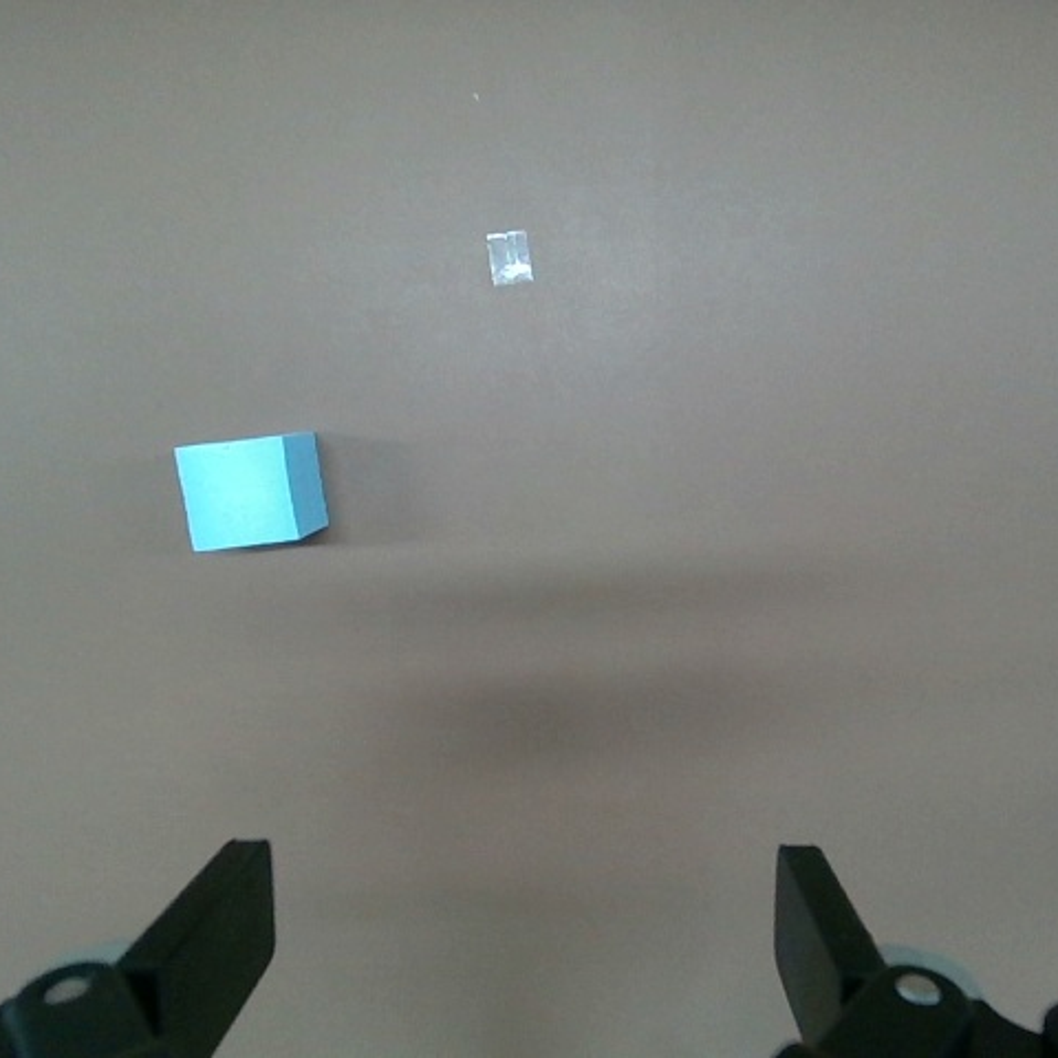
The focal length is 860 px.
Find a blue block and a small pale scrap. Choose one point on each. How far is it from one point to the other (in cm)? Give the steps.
Blue block: at (254, 490), depth ~ 47.5 cm
Small pale scrap: at (510, 254), depth ~ 50.7 cm
Difference in the image plane ~ 19.9 cm
Depth difference = 50.7 - 47.5 = 3.2 cm
Total distance = sqrt(difference in the image plane**2 + depth difference**2) = sqrt(19.9**2 + 3.2**2) = 20.2 cm
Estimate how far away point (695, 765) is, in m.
0.566
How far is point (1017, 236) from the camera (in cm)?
50.2
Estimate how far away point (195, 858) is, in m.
0.580
